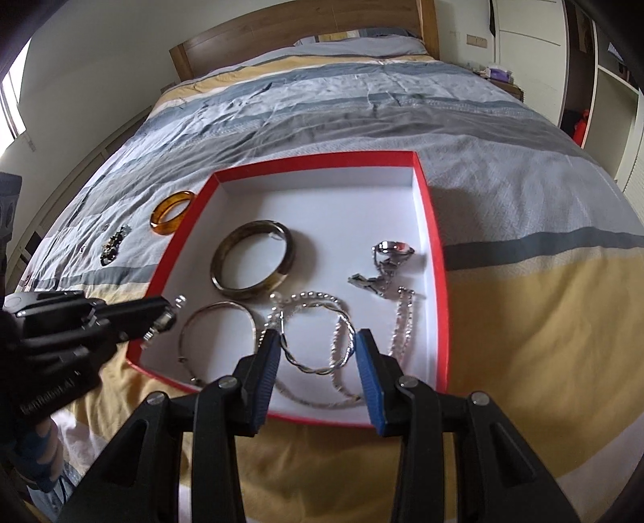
For the log: distance between pixel [436, 368] and pixel [336, 466]? I need it in centimeters. Return JSON.
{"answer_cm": 7.7}
Using depth, how far is pixel [161, 361] from pixel [289, 65]? I need it in centimeters. Return JSON.
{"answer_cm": 133.2}
How far do you reckon pixel [366, 325] is from pixel [525, 248]? I need it in centimeters. Return JSON.
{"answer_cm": 15.0}
Is pixel [525, 248] nearer to the camera than pixel [263, 390], or the other way round? Return JSON.
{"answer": "pixel [263, 390]"}
In this image, which is closer: pixel [336, 466] or pixel [161, 361]? Return JSON.
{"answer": "pixel [336, 466]"}
What's the distance from my viewpoint to pixel [366, 325]? I need it in centimeters. Return JSON.
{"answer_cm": 15.6}
What margin of depth does pixel [289, 65] have over pixel [436, 368]? I need it in centimeters. Return JSON.
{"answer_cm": 80.2}
